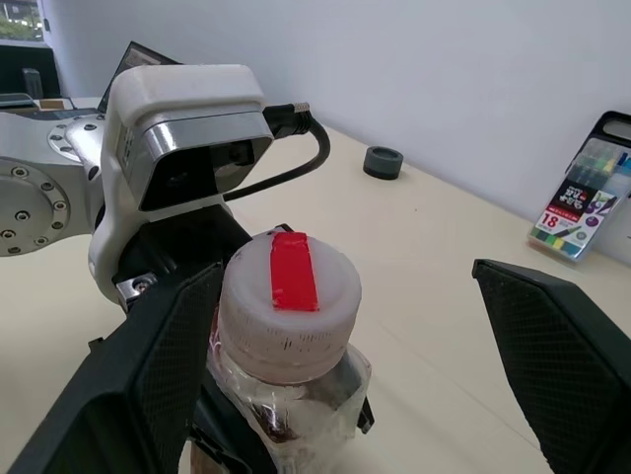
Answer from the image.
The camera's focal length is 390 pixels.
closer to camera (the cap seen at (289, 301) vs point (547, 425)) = point (547, 425)
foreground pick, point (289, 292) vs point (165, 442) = point (165, 442)
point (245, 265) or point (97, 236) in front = point (245, 265)
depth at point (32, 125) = 0.185 metres
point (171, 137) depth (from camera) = 0.108 metres
